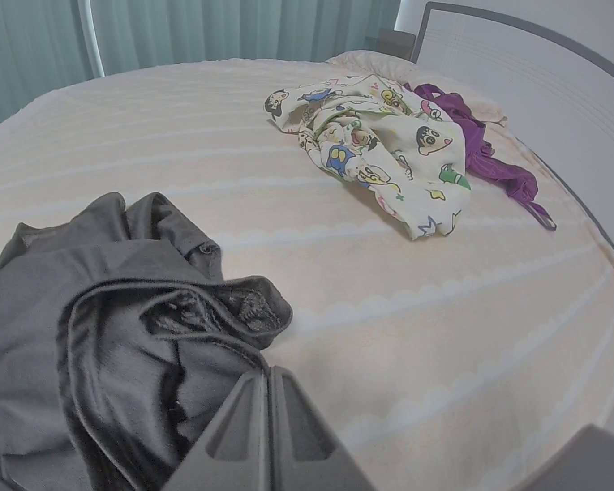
**Question:** What is the depth value of pixel x=364, y=278? [centimetres] Format: JSON
**Answer:** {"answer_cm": 18.7}

**Question:** Which has the larger depth value, pixel x=207, y=258 or pixel x=408, y=70? Format: JSON
**Answer:** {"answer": "pixel x=408, y=70"}

**Question:** So is pixel x=90, y=112 further from the camera than 15 centimetres, would you say? Format: JSON
**Answer:** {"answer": true}

**Question:** How far away from the viewer does pixel x=289, y=254 sit? [centimetres] Format: JSON
**Answer:** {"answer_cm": 18.8}

**Question:** How far are pixel x=335, y=167 and pixel x=408, y=70 from each other? [centimetres] Format: JSON
**Answer:** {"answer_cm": 73.2}

**Question:** Is pixel x=335, y=167 at less than 20 centimetres from the camera? Format: JSON
**Answer:** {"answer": false}

**Question:** How far away from the viewer does pixel x=237, y=100 sit? [centimetres] Format: JSON
**Answer:** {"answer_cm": 42.5}

**Question:** How far off is pixel x=207, y=258 from pixel x=237, y=100? [centimetres] Format: JSON
**Answer:** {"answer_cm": 41.7}

